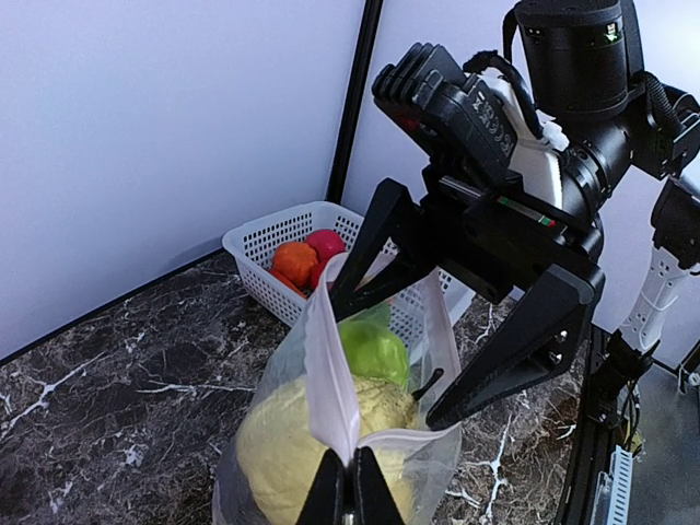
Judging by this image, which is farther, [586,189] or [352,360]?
[352,360]

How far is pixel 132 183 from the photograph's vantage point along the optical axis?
1.673 feet

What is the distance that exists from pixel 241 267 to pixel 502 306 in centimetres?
52.3

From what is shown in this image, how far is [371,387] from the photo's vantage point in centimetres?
16.5

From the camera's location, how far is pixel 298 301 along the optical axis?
1.537 ft

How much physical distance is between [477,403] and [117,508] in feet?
1.259

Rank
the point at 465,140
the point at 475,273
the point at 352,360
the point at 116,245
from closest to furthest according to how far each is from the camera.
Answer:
the point at 465,140 < the point at 475,273 < the point at 352,360 < the point at 116,245

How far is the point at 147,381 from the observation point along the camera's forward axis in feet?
1.423

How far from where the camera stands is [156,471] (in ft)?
1.112

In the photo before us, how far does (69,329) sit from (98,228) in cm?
16.3

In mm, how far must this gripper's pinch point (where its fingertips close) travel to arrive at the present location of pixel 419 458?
50

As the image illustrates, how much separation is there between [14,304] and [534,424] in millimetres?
791

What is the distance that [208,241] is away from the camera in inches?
27.75

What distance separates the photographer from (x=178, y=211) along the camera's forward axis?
0.613m

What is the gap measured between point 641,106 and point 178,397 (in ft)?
1.758

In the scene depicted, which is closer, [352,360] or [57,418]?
[352,360]

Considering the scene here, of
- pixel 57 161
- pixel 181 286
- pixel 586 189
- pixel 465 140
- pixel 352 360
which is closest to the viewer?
pixel 465 140

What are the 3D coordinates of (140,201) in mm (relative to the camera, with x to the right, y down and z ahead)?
(-319, -100, 535)

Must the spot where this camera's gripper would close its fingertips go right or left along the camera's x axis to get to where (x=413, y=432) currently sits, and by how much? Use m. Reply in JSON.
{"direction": "right", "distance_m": 0.024}

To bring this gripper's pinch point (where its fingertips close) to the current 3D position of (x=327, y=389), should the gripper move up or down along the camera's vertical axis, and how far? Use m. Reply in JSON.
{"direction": "up", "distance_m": 0.020}

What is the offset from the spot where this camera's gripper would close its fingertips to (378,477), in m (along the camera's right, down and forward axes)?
(0.006, -0.007, -0.018)

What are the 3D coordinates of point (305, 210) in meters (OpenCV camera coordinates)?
(-0.065, -0.101, 0.696)

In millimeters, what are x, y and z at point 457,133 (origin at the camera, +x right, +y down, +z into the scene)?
(37, -41, 109)

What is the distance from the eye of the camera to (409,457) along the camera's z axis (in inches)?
4.83

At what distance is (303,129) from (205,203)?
286 millimetres

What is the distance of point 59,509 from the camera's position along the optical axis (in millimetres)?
261

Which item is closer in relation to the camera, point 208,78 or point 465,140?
point 465,140
